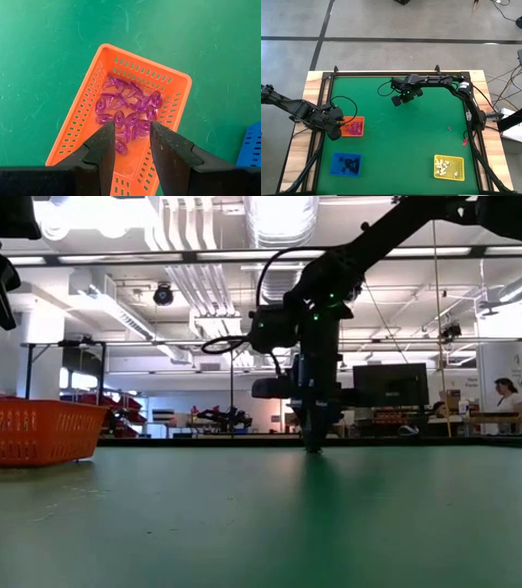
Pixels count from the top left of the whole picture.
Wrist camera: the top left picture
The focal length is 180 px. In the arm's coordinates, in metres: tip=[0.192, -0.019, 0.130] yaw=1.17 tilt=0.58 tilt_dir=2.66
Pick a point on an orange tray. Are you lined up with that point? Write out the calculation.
Orange tray: at (87, 101)
Where the gripper would land: (119, 135)
Offset right in the image ≈ -0.041 m
Offset up in the image ≈ 0.040 m
Image right, in the arm's axes = (cos(yaw), sin(yaw)) = (cos(1.17), sin(1.17)) = (0.390, 0.921)
Image up, in the arm's axes = (-sin(yaw), cos(yaw)) = (-0.921, 0.390)
Move = offset right × image right + offset up × image up = -0.041 × (0.390, 0.921) + 0.040 × (-0.921, 0.390) = (-0.053, -0.022) m
Target = tip + move = (0.192, -0.019) + (-0.053, -0.022) = (0.139, -0.041) m
Length of the move = √((-0.053)² + (-0.022)²) = 0.057 m
Lined up (within 0.02 m)? 0.057 ≥ 0.02, so no
